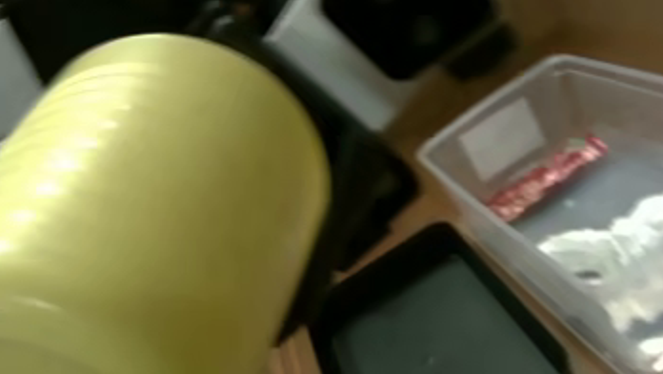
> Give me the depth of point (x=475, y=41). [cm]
18.9 centimeters
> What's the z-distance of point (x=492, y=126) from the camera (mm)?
680 millimeters
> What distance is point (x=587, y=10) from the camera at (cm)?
89.5 centimeters
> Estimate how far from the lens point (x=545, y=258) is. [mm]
452 millimeters
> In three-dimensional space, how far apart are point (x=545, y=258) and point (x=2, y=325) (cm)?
42.2 centimeters
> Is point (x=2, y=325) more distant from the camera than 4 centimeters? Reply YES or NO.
YES
